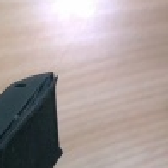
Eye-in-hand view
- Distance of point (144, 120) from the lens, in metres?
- 0.194 m
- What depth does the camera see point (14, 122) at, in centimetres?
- 7.6 cm
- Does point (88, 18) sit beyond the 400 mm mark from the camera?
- No
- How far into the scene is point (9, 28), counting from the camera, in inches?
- 9.7 in
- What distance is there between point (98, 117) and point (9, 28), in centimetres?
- 9.0 cm
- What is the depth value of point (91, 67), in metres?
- 0.222 m
